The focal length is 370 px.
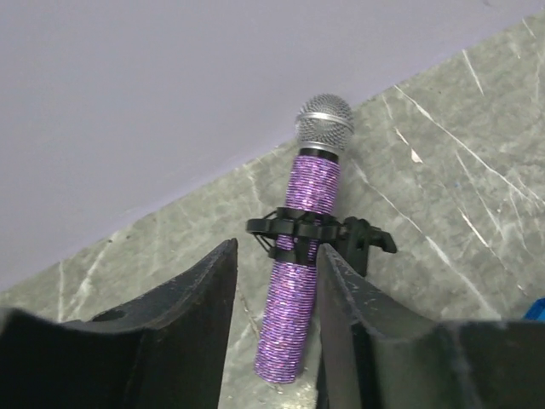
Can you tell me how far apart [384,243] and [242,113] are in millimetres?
192

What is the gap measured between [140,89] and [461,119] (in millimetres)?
315

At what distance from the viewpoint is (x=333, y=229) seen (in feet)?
0.840

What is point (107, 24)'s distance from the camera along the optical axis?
0.794 feet

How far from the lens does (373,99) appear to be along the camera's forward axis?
41.0cm

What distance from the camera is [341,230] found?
0.803ft

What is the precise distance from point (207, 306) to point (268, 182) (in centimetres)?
30.5

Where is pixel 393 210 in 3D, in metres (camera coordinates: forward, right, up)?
(0.355, 0.119, -0.006)

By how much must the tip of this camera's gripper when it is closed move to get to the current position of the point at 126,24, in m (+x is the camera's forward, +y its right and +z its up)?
(0.097, -0.098, 0.137)

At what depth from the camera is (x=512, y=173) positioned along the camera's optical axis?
34.5 centimetres

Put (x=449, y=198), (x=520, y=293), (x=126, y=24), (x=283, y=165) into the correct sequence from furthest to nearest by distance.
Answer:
(x=283, y=165), (x=449, y=198), (x=520, y=293), (x=126, y=24)

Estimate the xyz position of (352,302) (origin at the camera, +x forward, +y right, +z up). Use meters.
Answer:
(0.086, 0.019, -0.023)

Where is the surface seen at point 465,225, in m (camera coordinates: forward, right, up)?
(0.335, 0.181, -0.020)

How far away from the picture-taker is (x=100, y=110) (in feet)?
0.955

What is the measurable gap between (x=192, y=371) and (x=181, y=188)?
33.9 centimetres

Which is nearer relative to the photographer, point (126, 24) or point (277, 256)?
point (126, 24)

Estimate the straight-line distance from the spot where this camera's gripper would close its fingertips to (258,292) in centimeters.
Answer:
21.3

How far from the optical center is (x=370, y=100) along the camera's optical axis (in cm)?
41.0

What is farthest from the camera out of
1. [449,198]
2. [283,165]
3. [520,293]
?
[283,165]

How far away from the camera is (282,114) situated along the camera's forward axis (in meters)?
0.379

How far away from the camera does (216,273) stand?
0.108 meters

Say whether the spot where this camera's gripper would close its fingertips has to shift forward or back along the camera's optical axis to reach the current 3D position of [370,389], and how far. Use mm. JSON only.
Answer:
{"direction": "back", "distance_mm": 93}

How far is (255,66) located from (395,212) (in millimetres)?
188

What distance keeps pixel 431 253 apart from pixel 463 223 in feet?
0.142

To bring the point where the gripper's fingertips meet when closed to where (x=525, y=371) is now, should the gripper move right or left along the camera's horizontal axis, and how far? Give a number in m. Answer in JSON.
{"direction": "right", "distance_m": 0.020}

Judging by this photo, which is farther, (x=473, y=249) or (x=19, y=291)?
(x=19, y=291)

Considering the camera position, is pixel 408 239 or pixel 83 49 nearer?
pixel 83 49
